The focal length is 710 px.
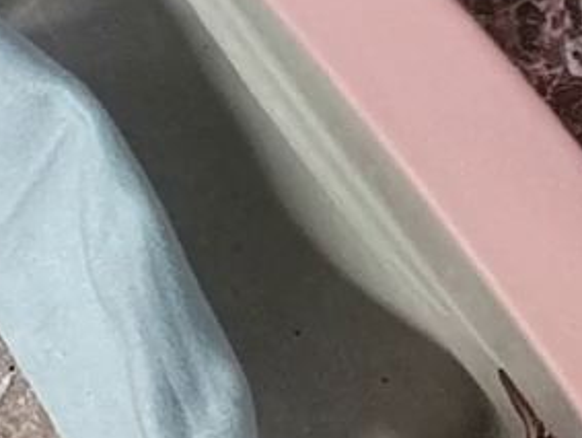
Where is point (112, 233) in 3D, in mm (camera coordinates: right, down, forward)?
(-30, 3, 115)

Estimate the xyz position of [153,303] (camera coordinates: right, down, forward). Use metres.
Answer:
(-0.022, 0.014, 0.111)

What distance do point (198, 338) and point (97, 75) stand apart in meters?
0.08

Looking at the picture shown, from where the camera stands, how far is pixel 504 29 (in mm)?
140

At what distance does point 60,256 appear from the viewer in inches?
4.89

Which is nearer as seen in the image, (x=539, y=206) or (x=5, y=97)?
(x=539, y=206)

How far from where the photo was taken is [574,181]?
59mm

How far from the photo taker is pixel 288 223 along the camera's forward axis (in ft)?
0.49

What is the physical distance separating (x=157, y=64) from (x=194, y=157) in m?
0.02

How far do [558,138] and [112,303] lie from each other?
80mm

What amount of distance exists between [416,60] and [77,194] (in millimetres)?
77

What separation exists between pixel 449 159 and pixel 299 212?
0.09 meters

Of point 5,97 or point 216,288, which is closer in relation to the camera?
point 5,97

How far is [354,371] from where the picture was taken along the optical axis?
14.3 cm

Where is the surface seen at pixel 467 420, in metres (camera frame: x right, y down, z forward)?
(0.036, 0.041, 0.138)

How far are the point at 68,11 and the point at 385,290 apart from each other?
10.1 cm

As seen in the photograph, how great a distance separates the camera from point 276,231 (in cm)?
14.9

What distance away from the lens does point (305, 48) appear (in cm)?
6.3

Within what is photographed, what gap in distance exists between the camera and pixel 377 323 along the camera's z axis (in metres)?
0.14

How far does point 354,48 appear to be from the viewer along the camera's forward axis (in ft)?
0.20

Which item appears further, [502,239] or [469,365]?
[469,365]

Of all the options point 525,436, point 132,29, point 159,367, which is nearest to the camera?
point 159,367

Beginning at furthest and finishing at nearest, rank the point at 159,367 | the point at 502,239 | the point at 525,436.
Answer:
the point at 525,436 → the point at 159,367 → the point at 502,239
